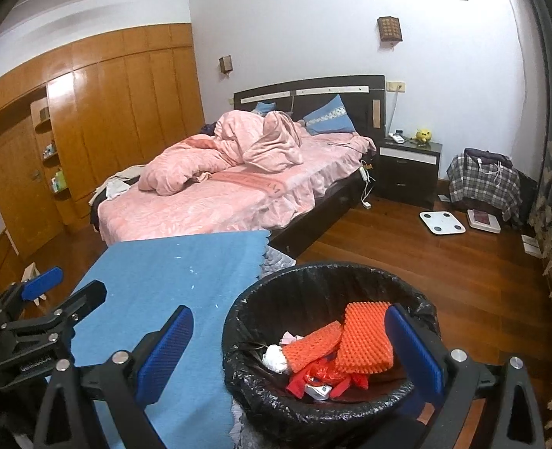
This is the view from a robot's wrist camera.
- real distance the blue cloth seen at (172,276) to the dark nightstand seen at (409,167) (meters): 1.70
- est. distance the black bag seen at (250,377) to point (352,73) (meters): 2.35
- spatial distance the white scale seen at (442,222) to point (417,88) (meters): 1.14
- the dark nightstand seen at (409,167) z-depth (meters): 1.55
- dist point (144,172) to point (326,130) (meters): 1.46
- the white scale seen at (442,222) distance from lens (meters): 1.39
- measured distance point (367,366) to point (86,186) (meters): 3.45
